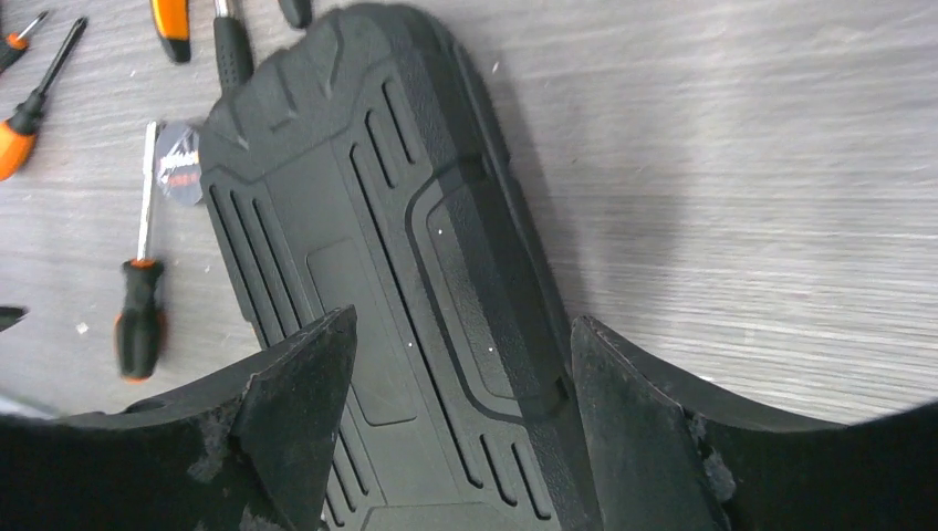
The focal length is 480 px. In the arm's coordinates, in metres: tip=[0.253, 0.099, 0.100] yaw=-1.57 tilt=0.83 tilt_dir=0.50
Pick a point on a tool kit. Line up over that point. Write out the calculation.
Tool kit: at (370, 215)
Going straight down, the gripper lands at: (504, 299)
Error right in the picture ≈ -0.054 m
Error up in the picture ≈ 0.030 m
Picture right, in the arm's axes = (cos(yaw), sin(yaw)) = (cos(-1.57), sin(-1.57)) = (0.001, -1.000)
Picture up, in the arm's axes = (-sin(yaw), cos(yaw)) = (1.000, 0.001)
Move = error right × picture right + error up × picture up = -0.054 × (0.001, -1.000) + 0.030 × (1.000, 0.001) = (0.030, 0.054) m
Goal = tip + move = (0.253, 0.099) + (0.030, 0.054) = (0.283, 0.153) m
Length of the move = √(0.030² + 0.054²) = 0.062 m
Already lined up (within 0.02 m)? 0.062 ≥ 0.02, so no
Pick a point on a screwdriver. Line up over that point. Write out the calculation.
Screwdriver: at (142, 321)
Going straight down, the gripper lands at: (504, 299)
Error right in the picture ≈ -0.307 m
Error up in the picture ≈ -0.062 m
Picture right, in the arm's axes = (cos(yaw), sin(yaw)) = (cos(-1.57), sin(-1.57)) = (0.001, -1.000)
Picture up, in the arm's axes = (-sin(yaw), cos(yaw)) = (1.000, 0.001)
Move = error right × picture right + error up × picture up = -0.307 × (0.001, -1.000) + (-0.062) × (1.000, 0.001) = (-0.062, 0.307) m
Goal = tip + move = (0.253, 0.099) + (-0.062, 0.307) = (0.191, 0.406) m
Length of the move = √((-0.062)² + 0.307²) = 0.313 m
Already lined up (within 0.02 m)? 0.313 ≥ 0.02, so no
